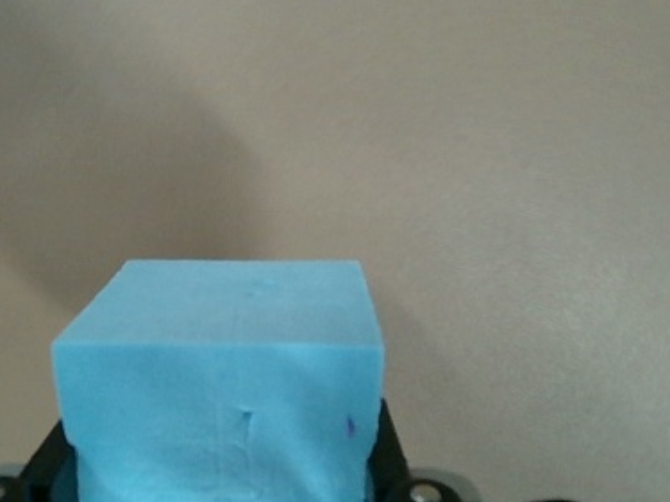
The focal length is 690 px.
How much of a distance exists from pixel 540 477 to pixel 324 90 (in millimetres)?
163

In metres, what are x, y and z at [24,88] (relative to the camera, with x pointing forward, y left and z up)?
(0.223, 0.106, 0.055)

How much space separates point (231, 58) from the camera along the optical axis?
226mm

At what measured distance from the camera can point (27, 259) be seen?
0.237 m

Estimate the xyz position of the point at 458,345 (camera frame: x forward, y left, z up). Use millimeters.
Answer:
(255, -43, -33)

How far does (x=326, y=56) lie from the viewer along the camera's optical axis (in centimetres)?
22.8

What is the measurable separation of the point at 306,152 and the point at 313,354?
12.0cm

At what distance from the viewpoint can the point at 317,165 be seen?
23.6 cm

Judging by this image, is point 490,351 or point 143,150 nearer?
point 143,150

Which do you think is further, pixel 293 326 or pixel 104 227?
pixel 104 227

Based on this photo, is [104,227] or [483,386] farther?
[483,386]

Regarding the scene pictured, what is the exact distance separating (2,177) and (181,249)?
6.7 centimetres

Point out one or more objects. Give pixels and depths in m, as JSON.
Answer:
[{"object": "light blue cube", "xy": [217, 443], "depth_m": 0.131}]

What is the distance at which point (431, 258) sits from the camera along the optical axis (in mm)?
247

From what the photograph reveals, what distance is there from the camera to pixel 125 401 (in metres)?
0.128

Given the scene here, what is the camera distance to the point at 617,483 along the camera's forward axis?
272 mm

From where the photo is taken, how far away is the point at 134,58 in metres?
0.223
